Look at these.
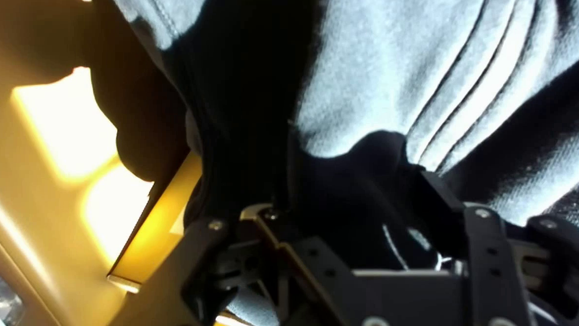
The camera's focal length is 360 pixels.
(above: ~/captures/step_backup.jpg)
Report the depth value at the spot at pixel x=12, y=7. about 23.9 centimeters
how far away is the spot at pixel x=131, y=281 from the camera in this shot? about 31.0 centimeters
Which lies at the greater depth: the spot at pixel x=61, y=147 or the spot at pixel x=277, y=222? the spot at pixel x=61, y=147
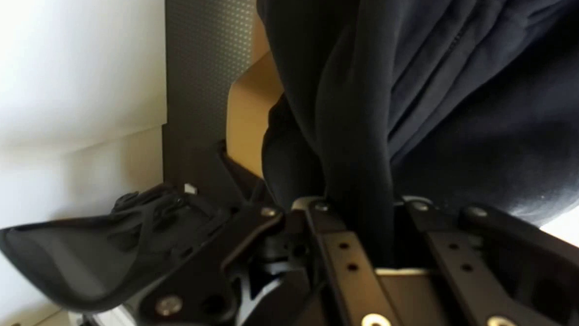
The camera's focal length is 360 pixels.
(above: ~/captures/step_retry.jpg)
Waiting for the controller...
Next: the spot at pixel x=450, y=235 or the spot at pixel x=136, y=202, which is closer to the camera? the spot at pixel x=450, y=235
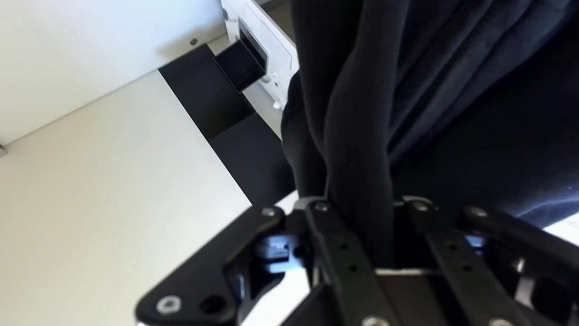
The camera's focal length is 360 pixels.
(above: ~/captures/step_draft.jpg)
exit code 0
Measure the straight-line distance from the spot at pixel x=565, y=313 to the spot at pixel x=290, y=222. about 8.3 centimeters
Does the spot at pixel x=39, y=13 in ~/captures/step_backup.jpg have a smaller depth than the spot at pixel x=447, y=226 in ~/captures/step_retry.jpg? no
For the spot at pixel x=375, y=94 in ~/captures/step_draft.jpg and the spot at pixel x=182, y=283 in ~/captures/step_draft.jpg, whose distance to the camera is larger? the spot at pixel x=375, y=94 in ~/captures/step_draft.jpg
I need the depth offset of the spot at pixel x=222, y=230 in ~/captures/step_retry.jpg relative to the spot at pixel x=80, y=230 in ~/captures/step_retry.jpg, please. about -100.8 centimeters
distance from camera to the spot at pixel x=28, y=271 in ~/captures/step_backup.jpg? about 27.3 centimeters
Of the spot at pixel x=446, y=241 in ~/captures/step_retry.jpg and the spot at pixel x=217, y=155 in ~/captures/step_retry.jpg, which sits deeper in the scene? the spot at pixel x=217, y=155 in ~/captures/step_retry.jpg
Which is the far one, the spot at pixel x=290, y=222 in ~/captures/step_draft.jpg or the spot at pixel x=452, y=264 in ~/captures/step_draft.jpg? the spot at pixel x=290, y=222 in ~/captures/step_draft.jpg
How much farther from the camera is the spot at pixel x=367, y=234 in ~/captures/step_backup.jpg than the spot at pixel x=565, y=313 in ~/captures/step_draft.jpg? 3.4 centimeters
